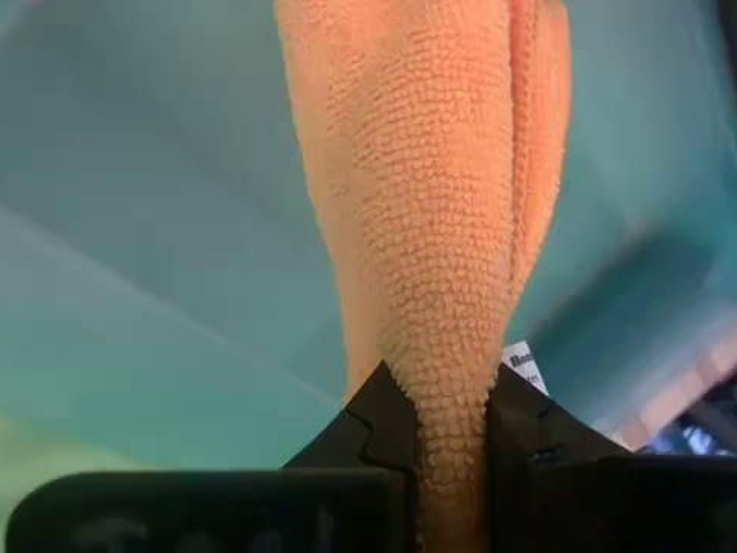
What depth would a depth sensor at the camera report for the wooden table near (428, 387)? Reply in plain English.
This image doesn't seem to have a wooden table in it.
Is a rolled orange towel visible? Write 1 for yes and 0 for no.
1
